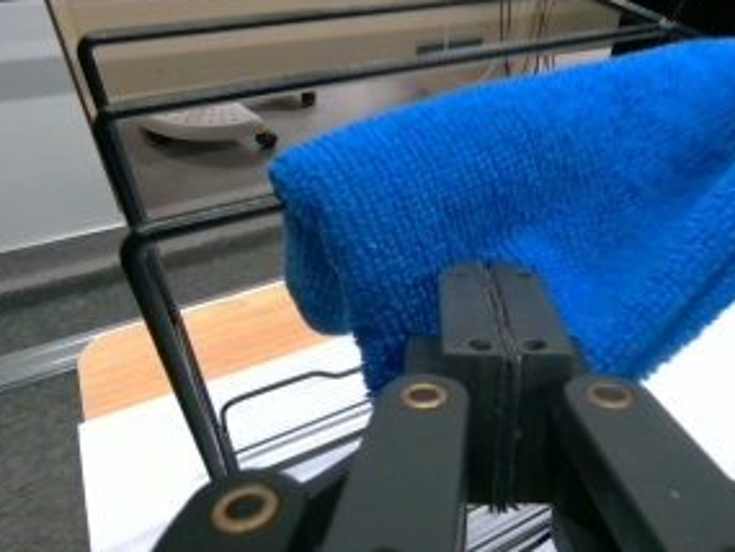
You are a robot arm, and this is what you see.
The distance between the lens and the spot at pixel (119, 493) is 0.337 m.
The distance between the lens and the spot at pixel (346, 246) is 0.092 m.
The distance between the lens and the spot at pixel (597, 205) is 0.113 m.
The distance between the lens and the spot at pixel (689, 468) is 0.054 m.
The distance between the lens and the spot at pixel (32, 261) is 1.317 m.
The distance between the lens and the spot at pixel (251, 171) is 1.684 m.
